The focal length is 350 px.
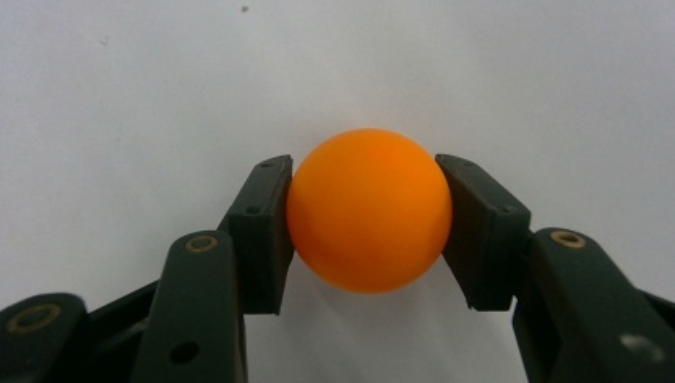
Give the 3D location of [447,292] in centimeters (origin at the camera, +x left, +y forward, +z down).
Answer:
(-3.6, 11.5, 3.3)

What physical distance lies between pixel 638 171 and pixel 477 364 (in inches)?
3.25

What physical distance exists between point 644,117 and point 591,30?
3.4 cm

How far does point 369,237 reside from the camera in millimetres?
80

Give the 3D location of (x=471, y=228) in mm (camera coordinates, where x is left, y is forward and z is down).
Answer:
(-31, 81, 8)

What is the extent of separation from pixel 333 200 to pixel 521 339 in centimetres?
5.0

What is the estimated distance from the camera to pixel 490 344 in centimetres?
11.3

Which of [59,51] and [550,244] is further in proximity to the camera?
[59,51]

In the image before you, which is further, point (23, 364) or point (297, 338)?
point (297, 338)

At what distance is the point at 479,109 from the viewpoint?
117 millimetres

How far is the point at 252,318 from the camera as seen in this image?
0.379 feet

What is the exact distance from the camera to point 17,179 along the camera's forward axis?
0.119 metres

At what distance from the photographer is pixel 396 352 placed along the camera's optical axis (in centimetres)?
11.4

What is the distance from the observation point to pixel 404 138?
9.1 centimetres

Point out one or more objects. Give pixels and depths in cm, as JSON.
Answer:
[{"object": "orange ball", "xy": [369, 210], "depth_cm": 8.0}, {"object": "white sheet", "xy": [158, 77], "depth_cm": 12.0}]

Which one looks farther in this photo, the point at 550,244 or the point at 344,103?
the point at 344,103

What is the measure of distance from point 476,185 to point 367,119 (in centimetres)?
4.7

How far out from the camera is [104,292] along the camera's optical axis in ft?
0.384
